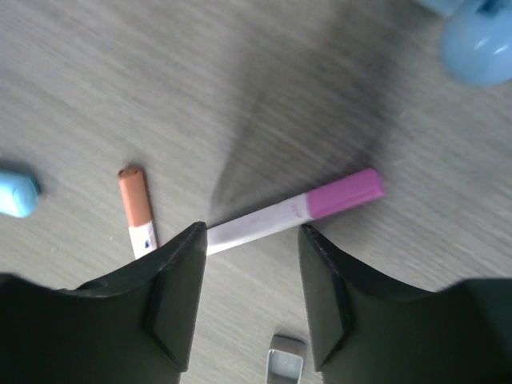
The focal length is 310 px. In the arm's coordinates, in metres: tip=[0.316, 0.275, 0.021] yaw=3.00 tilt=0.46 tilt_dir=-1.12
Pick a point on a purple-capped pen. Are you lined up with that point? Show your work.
Purple-capped pen: pixel (288, 211)
Spot straight below the gripper: (252, 226)
Error right in the image ≈ 0.016 m
Error up in the image ≈ 0.010 m
Image right, in the arm's axes = (cos(yaw), sin(yaw)) = (cos(3.00), sin(3.00)) = (-0.990, 0.141)
Image up, in the arm's axes = (-sin(yaw), cos(yaw)) = (-0.141, -0.990)
Move = error right * image right + error up * image up = 0.016 * (-0.990, 0.141) + 0.010 * (-0.141, -0.990) = (-0.017, -0.008) m
Target = tip + move = (0.316, 0.275) + (-0.017, -0.008) = (0.299, 0.267) m
Length of the move = sqrt((-0.017)^2 + (-0.008)^2) = 0.019 m
Lined up (within 0.02 m)? 0.019 < 0.02, so yes
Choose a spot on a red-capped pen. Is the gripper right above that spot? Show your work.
Red-capped pen: pixel (138, 208)
Spot straight below the gripper: (252, 226)
Error right in the image ≈ -0.062 m
Error up in the image ≈ 0.001 m
Image right, in the arm's axes = (cos(yaw), sin(yaw)) = (cos(3.00), sin(3.00)) = (-0.990, 0.141)
Image up, in the arm's axes = (-sin(yaw), cos(yaw)) = (-0.141, -0.990)
Move = error right * image right + error up * image up = -0.062 * (-0.990, 0.141) + 0.001 * (-0.141, -0.990) = (0.061, -0.010) m
Target = tip + move = (0.316, 0.275) + (0.061, -0.010) = (0.377, 0.265) m
Length of the move = sqrt(0.061^2 + (-0.010)^2) = 0.062 m
Lined up (within 0.02 m)? 0.062 >= 0.02, so no
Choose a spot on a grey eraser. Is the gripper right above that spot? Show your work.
Grey eraser: pixel (286, 361)
Spot straight below the gripper: (252, 226)
Error right in the image ≈ 0.020 m
Error up in the image ≈ -0.112 m
Image right, in the arm's axes = (cos(yaw), sin(yaw)) = (cos(3.00), sin(3.00)) = (-0.990, 0.141)
Image up, in the arm's axes = (-sin(yaw), cos(yaw)) = (-0.141, -0.990)
Move = error right * image right + error up * image up = 0.020 * (-0.990, 0.141) + (-0.112) * (-0.141, -0.990) = (-0.004, 0.114) m
Target = tip + move = (0.316, 0.275) + (-0.004, 0.114) = (0.312, 0.389) m
Length of the move = sqrt((-0.004)^2 + 0.114^2) = 0.114 m
Lined up (within 0.02 m)? 0.114 >= 0.02, so no
